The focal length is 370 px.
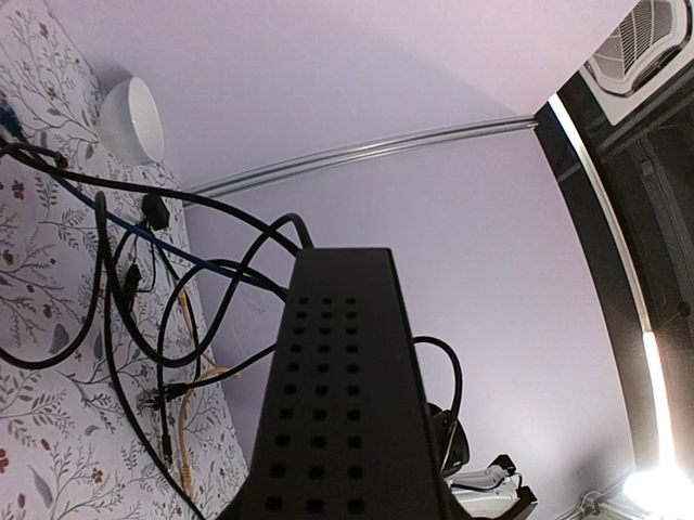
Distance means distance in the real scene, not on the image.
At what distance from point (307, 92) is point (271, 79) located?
0.081m

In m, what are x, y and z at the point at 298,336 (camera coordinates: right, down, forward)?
(-0.009, 0.017, 0.074)

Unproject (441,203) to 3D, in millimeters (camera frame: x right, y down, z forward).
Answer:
(233, -123, 851)

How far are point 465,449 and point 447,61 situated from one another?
24.35 inches

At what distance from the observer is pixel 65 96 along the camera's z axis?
0.300 meters

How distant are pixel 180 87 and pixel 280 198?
37.8 cm

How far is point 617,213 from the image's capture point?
1735 mm

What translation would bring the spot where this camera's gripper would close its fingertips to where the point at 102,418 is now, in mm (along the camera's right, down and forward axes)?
(-212, 92, 161)

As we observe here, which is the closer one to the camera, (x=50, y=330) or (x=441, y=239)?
(x=50, y=330)

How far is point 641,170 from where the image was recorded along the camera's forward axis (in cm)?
182.7

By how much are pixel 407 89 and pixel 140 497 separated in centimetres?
74.7

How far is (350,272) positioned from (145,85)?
0.515 m

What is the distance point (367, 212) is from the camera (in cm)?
82.7

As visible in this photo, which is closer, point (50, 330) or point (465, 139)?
point (50, 330)

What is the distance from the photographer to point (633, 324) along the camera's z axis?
192.8 centimetres

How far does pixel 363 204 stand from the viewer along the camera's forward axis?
831 mm

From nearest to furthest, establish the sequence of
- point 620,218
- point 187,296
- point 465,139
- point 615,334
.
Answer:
point 187,296, point 465,139, point 620,218, point 615,334

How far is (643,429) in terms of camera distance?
5.796ft

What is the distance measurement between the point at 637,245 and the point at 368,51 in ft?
8.323

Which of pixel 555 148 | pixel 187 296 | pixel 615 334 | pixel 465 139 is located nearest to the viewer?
pixel 187 296

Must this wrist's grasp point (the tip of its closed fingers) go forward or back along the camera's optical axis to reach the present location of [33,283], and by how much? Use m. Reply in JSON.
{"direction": "forward", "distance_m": 0.121}

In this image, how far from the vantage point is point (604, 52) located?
148.9 cm

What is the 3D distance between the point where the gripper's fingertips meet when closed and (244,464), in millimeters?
651

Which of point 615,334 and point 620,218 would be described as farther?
point 615,334

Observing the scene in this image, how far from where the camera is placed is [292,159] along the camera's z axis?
2.664 ft

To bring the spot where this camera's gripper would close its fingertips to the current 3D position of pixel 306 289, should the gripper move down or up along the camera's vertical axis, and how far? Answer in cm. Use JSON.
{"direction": "up", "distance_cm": 4.3}

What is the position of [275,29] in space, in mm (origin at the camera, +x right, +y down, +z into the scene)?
(-92, -305, 432)
